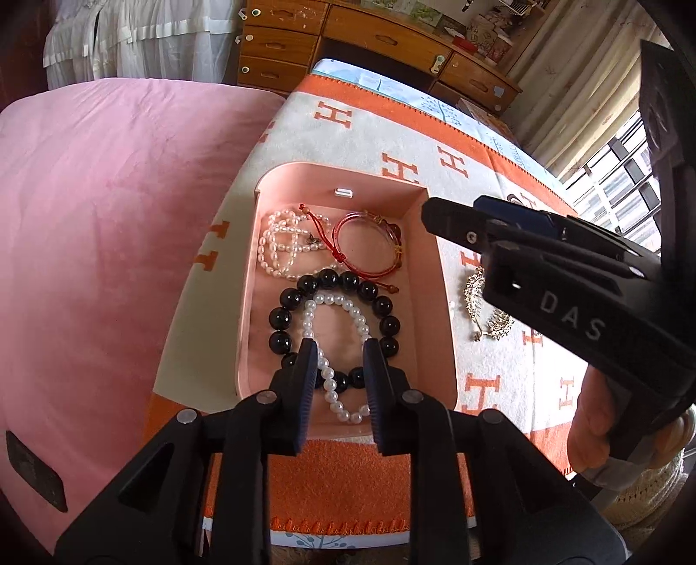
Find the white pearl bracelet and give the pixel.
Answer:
(334,305)

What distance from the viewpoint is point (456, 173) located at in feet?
1.040

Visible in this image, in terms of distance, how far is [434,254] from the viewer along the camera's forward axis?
18.6cm

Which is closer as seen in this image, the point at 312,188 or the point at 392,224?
the point at 312,188

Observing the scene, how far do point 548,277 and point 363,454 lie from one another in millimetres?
164

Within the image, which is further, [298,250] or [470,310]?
[470,310]

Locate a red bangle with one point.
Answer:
(370, 243)

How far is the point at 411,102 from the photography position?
384 millimetres

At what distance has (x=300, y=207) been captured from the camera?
21.2cm

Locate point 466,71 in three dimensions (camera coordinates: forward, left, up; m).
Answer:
(0.756, -0.499, 0.802)

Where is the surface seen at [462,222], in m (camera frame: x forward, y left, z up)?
(0.112, -0.056, 0.022)

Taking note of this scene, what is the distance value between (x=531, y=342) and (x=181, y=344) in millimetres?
333

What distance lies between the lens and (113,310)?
24.4 centimetres

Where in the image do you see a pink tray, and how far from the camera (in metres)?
[438,278], 0.178 metres

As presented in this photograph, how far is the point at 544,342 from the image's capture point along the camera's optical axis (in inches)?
9.51

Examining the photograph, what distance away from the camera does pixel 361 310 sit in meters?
0.192

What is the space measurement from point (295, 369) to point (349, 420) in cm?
7.8

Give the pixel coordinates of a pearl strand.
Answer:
(280, 246)

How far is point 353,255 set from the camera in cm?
21.1

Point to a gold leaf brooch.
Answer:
(479,300)

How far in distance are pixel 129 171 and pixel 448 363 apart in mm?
516
